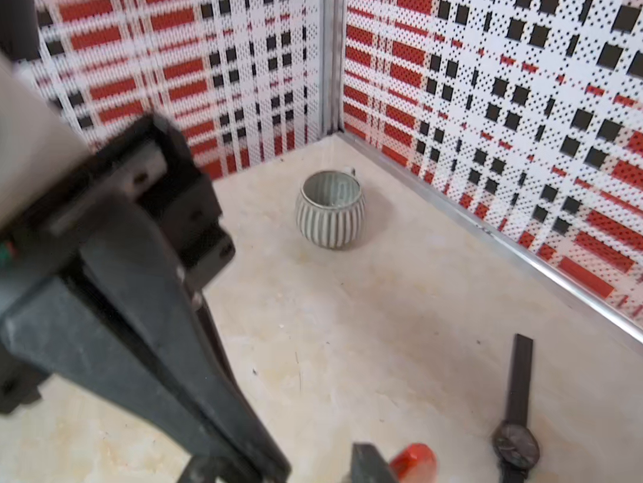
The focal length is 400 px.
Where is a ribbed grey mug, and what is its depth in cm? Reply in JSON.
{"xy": [317, 212], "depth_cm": 54.1}
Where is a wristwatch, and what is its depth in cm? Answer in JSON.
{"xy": [513, 441], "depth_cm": 38.0}
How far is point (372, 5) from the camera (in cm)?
65.4
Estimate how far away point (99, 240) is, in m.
0.110
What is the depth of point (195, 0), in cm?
60.5
